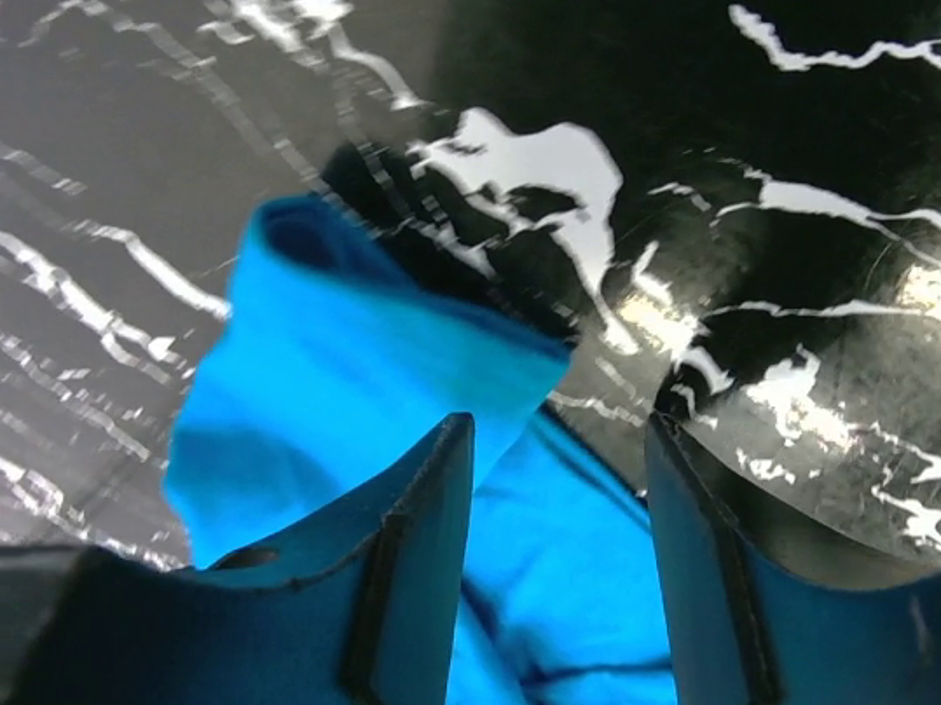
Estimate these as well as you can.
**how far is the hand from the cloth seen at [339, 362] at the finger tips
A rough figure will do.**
2 in

